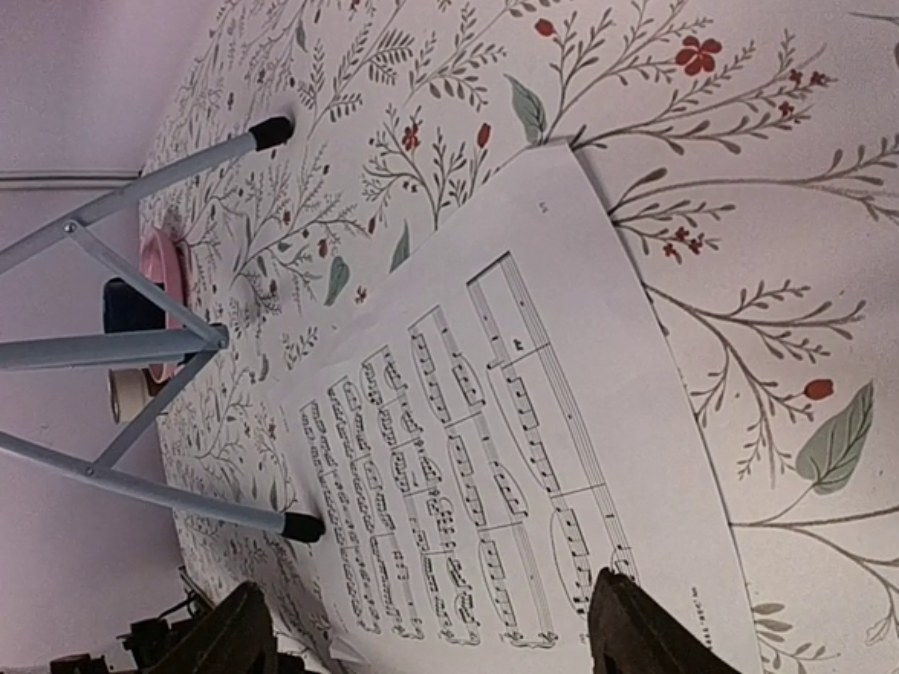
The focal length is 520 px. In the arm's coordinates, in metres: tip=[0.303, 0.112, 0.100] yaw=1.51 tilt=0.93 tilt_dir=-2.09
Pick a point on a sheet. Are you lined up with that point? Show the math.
Sheet: at (496, 447)
Where the gripper would land, going straight down: (654, 483)
Gap right in the picture ~ -0.069 m
Gap up in the picture ~ 0.000 m
Picture right, in the arm's axes = (cos(yaw), sin(yaw)) = (cos(1.51), sin(1.51)) = (0.061, 0.998)
Picture up, in the arm's axes = (-sin(yaw), cos(yaw)) = (-0.998, 0.061)
Move = gap right * picture right + gap up * picture up = -0.069 * (0.061, 0.998) + 0.000 * (-0.998, 0.061) = (-0.004, -0.069) m
Target = tip + move = (0.303, 0.112) + (-0.004, -0.069) = (0.299, 0.043) m
Length of the move = sqrt((-0.004)**2 + (-0.069)**2) = 0.069 m
Lined up (within 0.02 m)? 0.069 >= 0.02, so no
